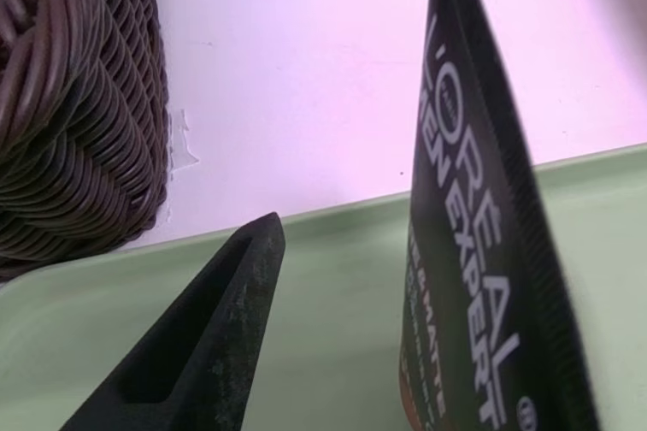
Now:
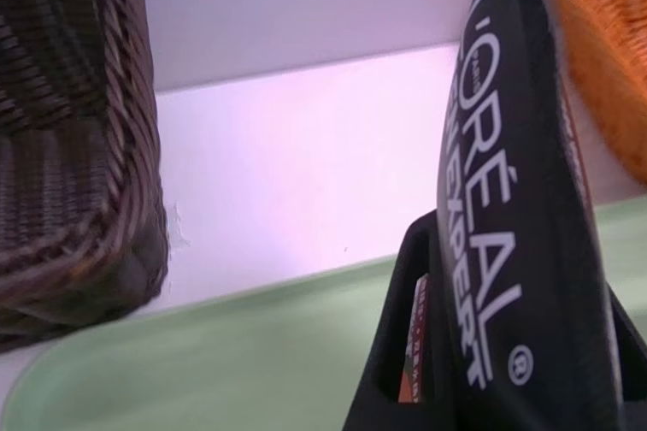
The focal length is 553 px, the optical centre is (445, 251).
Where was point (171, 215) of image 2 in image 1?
[177, 125]
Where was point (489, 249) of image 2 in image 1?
on the gripper
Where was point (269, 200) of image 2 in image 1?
[302, 106]
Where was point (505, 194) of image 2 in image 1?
on the gripper
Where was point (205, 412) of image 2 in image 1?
hidden
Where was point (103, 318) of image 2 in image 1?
[71, 252]
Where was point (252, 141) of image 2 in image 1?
[285, 32]
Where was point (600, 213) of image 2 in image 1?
out of view
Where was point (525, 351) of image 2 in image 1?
on the gripper
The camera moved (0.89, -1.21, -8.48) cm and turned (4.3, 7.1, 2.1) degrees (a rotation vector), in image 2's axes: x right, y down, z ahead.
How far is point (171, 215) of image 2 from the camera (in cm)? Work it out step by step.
In image 1: (177, 125)
Lens distortion: small
Without the rotation = (177, 125) rotated by (-4.3, -7.1, -2.1) degrees = (87, 172)
Shift in x = 87 - 171 = -84 px
Pixels from centre = 87 - 445 = -358 px
Depth = (focal length · move right - pixels from centre · move ahead) / shift = (553 · 0.89 - (-358) · (-8.48)) / (-84) = (492.17 - 3035.84) / (-84) = -2543.67 / (-84) = 30.3 cm
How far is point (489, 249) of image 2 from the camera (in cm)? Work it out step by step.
In image 1: it moves with the camera, so can't triangulate
Depth ≈ 6.8 cm
